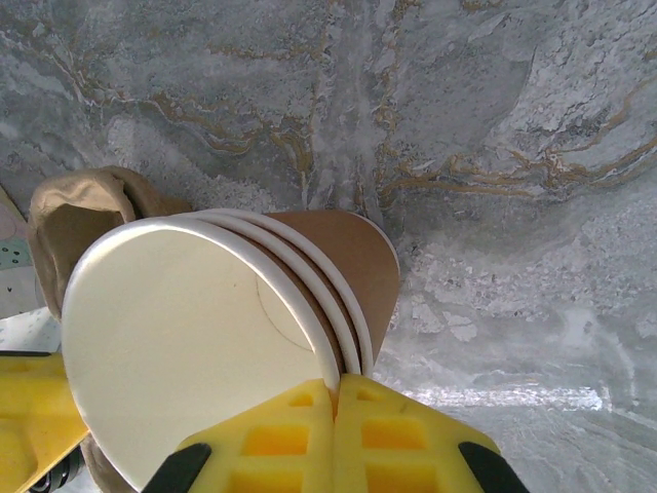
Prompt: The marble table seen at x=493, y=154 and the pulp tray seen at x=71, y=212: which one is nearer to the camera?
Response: It looks like the marble table is nearer.

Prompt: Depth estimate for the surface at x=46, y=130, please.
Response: The camera is 31.3 cm from the surface at x=46, y=130.

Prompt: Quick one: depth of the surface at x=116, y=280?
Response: I'd estimate 11.6 cm.

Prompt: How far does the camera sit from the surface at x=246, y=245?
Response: It's 8.4 cm away.

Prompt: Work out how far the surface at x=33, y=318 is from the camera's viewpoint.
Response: Somewhere near 31.0 cm.

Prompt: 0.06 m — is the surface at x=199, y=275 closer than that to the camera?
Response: nope

